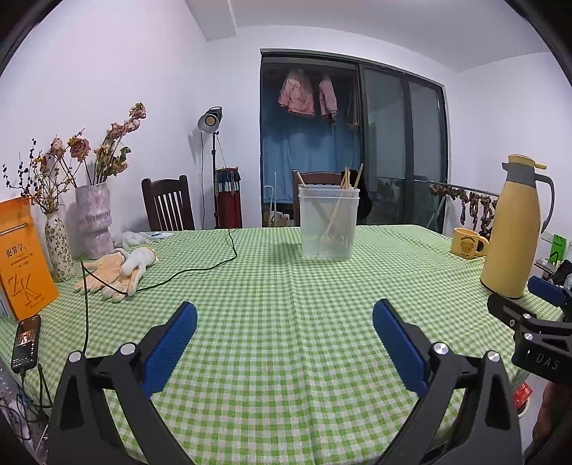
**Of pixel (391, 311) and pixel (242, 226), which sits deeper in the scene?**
Pixel (242, 226)

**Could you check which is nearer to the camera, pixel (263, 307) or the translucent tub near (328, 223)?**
Pixel (263, 307)

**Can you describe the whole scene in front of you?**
A table covered in a green checked cloth stretches away from you, with vases of dried flowers, a pair of gloves and an orange board on the left, a translucent tub holding sticks at the far end, and a yellow jug and mug on the right. Behind it are dark wooden chairs, a lamp on a stand, and a dark-framed doorway or wardrobe with pink clothing and a blue curtain inside. Your gripper's black fingers with blue pads frame the view at the bottom.

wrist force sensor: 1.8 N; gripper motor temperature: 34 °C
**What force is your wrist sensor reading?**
My wrist force sensor is reading 1.8 N.

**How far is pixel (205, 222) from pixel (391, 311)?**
About 2.02 m

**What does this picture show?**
It shows a long table with a green and white checked cloth in a white-walled room, seen between the black and blue fingers of your gripper.

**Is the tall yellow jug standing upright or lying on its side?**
The yellow jug is standing upright.

